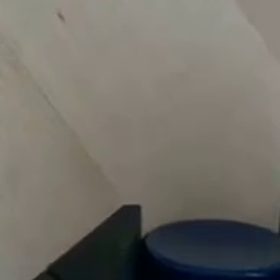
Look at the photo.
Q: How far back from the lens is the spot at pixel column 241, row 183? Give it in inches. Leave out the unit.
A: 4.5
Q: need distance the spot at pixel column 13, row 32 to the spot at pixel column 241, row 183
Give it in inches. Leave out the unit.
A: 2.4
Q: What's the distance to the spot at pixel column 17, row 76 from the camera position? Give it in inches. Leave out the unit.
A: 4.7
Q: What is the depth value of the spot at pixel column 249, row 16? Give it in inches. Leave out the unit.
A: 4.4
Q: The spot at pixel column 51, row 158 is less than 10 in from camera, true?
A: yes
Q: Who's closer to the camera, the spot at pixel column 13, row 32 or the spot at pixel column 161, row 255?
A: spot at pixel column 161, row 255
